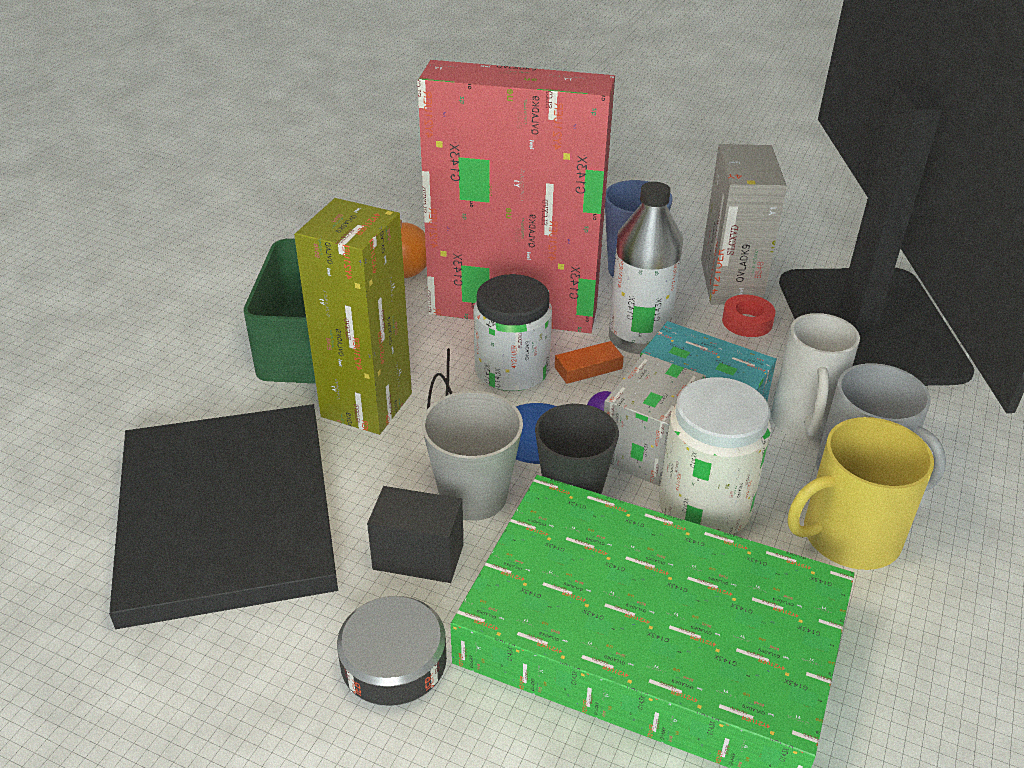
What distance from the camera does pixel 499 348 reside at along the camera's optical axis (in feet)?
3.410

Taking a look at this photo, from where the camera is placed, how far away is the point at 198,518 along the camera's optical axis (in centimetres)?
90.5

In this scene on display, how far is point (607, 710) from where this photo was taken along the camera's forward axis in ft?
2.521

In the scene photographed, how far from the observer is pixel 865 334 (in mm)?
1149

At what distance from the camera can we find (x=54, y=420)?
1037 mm

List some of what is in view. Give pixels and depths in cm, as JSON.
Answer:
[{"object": "mug", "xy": [812, 373], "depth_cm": 97.6}, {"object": "box", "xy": [356, 312], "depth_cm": 93.3}]

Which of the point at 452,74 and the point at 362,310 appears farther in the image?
the point at 452,74

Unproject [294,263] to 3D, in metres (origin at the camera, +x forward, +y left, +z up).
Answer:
(1.169, 0.250, 0.139)

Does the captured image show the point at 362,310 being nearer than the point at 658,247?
Yes

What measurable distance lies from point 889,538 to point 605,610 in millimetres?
268

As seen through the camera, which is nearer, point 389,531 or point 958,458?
point 389,531

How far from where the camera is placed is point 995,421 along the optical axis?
1.052 meters

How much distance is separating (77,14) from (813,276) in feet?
4.852

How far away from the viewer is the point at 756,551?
0.842 meters

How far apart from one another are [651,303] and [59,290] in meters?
0.703

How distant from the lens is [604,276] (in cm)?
125.2

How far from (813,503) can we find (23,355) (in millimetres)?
845

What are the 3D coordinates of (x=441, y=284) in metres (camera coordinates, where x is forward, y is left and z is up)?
(1.155, 0.080, 0.113)
